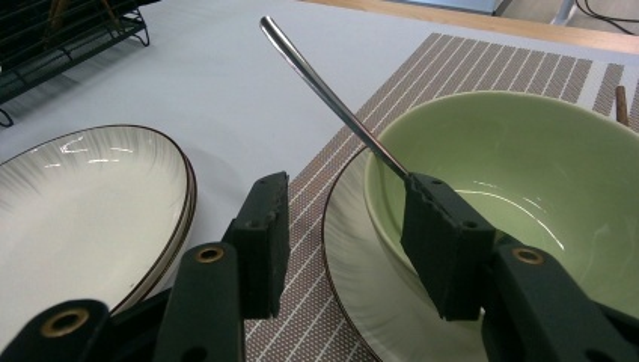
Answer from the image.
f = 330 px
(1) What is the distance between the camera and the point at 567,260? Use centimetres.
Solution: 16.7 centimetres
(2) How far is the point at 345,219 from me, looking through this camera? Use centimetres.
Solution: 19.1 centimetres
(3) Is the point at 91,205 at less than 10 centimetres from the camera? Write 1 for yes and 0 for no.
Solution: 0
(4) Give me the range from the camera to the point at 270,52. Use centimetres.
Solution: 38.6 centimetres
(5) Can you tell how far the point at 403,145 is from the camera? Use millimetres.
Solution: 171 millimetres
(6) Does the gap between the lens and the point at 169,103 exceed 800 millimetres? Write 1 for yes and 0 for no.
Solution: 0
